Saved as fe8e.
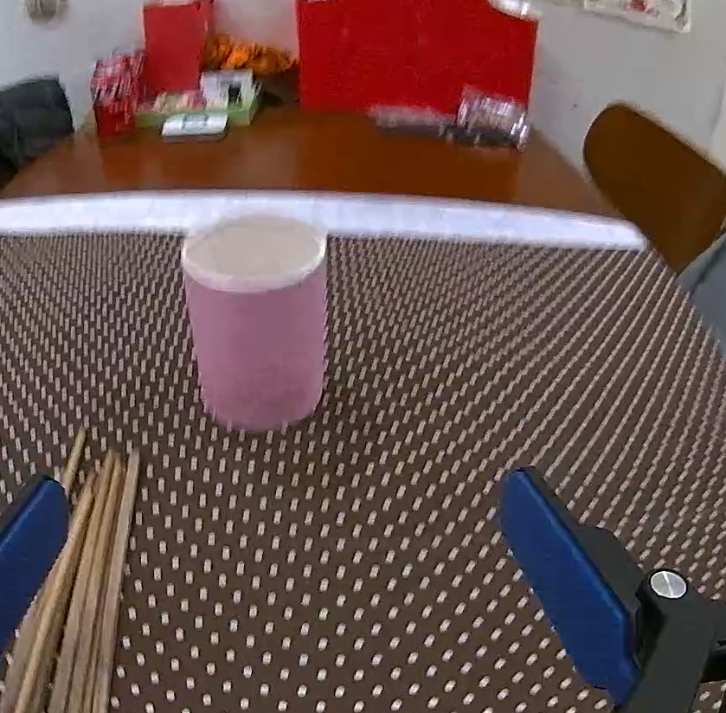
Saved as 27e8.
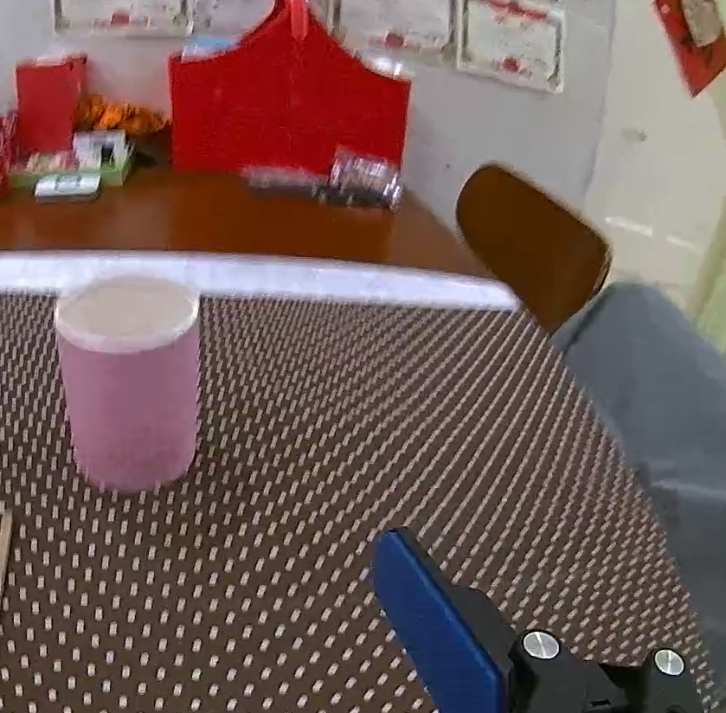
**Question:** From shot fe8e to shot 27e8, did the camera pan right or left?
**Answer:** Right.

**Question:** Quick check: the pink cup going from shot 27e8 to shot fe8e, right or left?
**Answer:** Right.

